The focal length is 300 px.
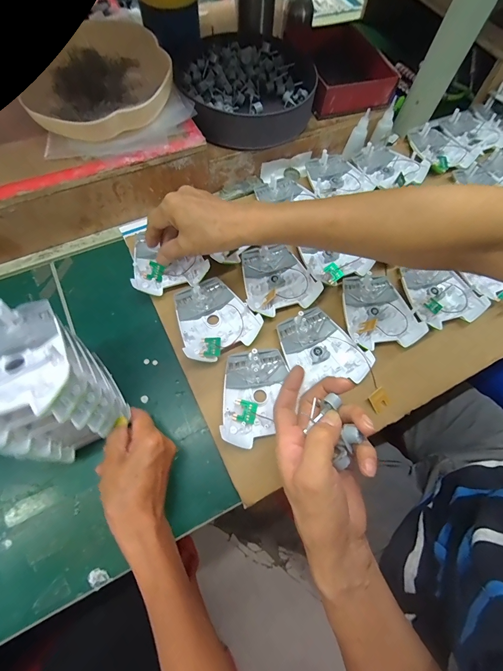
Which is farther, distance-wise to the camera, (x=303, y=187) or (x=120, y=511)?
(x=303, y=187)

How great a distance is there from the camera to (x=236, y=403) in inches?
14.03

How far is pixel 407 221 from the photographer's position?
0.265m

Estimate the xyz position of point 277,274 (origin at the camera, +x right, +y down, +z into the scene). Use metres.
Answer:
(0.037, -0.086, 0.429)

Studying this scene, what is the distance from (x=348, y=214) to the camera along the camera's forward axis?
0.925 feet

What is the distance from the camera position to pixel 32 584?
296mm

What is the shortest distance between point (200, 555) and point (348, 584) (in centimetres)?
80.3

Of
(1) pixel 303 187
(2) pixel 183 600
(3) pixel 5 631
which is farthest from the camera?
(1) pixel 303 187

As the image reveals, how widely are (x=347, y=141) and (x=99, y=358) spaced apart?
533 mm

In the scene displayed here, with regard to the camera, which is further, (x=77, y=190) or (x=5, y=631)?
(x=77, y=190)

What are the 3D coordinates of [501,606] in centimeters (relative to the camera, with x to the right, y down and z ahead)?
(19.6, 21.2, 23.9)

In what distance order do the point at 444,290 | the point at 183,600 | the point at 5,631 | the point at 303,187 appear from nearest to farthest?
1. the point at 183,600
2. the point at 5,631
3. the point at 444,290
4. the point at 303,187

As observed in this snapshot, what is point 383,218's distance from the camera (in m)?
0.271

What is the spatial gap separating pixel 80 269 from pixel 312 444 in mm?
396

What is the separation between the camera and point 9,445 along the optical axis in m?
0.262

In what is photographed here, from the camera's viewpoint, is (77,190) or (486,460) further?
(486,460)

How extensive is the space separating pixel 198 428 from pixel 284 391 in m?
0.122

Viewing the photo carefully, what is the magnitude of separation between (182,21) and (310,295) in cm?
48.0

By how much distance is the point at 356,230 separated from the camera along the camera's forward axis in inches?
11.22

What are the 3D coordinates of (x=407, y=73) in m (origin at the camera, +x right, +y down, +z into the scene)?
(0.333, -0.557, 0.648)

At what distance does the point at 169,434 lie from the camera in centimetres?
35.8

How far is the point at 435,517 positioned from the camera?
0.400 meters

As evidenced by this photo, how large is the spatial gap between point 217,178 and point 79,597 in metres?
0.550
